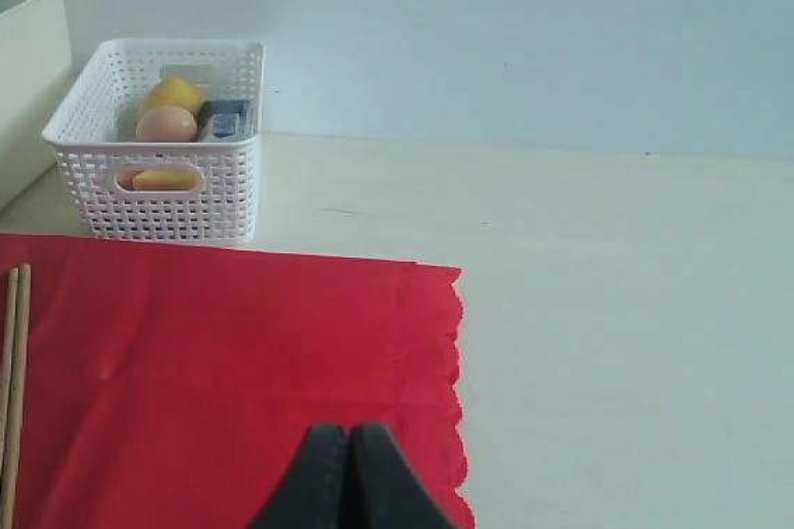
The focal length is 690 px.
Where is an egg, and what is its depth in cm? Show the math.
Location: (164, 123)
Endpoints: (137, 123), (196, 123)
Size in the image = 196 - 137 = 59 px
Physical size ~ 5.0 cm
Distance from the camera = focal length * physical size / size in the image = 690 * 5.0 / 59 = 58.5 cm
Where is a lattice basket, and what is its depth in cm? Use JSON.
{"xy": [88, 130], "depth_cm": 56.3}
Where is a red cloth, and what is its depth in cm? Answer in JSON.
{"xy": [185, 364], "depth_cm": 41.7}
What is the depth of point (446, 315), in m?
0.451
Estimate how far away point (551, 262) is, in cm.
52.0
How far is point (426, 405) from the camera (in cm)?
39.6
